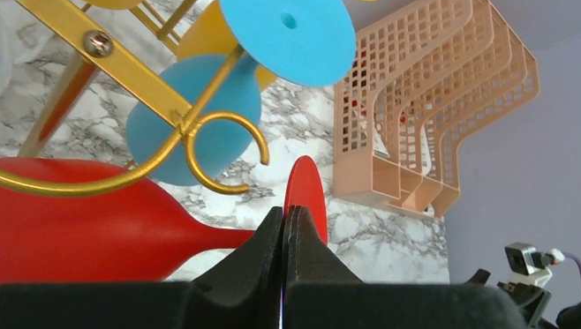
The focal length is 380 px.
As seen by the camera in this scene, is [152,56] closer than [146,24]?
No

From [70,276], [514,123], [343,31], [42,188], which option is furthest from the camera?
[514,123]

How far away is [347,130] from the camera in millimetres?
704

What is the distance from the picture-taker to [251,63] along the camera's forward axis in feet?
0.71

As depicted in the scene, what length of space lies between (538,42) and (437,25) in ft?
1.34

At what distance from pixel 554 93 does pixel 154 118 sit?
36.20 inches

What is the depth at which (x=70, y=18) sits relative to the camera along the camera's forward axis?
125 mm

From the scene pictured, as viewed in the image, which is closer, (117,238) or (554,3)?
(117,238)

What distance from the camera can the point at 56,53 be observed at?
1.410 ft

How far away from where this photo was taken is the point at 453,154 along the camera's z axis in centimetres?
85.9

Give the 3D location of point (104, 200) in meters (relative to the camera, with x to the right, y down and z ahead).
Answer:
(-0.082, 0.016, 0.171)

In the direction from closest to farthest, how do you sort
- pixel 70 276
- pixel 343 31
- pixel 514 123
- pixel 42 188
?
pixel 42 188 → pixel 70 276 → pixel 343 31 → pixel 514 123

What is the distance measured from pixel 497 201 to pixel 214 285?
981 mm

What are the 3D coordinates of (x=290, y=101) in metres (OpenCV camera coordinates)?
(0.000, -0.108, 0.659)

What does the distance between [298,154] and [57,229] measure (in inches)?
19.71

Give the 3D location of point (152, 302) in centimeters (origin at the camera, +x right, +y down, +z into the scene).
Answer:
(-1.2, 1.2, 3.3)

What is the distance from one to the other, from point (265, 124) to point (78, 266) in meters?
0.46

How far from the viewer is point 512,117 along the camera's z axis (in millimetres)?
904

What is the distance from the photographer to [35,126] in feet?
0.66

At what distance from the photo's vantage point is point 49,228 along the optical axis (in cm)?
16.7

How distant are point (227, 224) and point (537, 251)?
1.466ft

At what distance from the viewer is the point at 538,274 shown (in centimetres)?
51.9

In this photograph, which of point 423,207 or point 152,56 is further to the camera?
point 423,207
